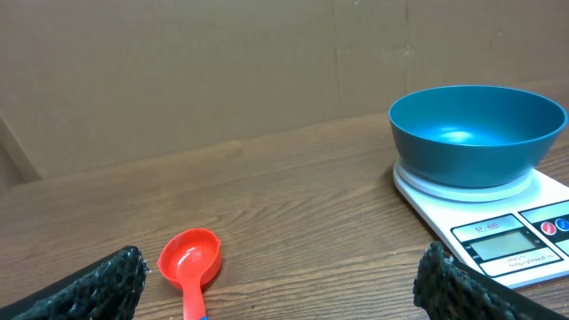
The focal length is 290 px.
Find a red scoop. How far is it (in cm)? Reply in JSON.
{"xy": [190, 261], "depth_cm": 31.4}
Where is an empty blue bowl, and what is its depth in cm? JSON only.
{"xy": [478, 133], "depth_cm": 37.7}
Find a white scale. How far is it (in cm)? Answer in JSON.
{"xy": [525, 233], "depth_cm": 26.7}
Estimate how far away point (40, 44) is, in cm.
49.7
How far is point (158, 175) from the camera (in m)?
0.529
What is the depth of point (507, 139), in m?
0.351
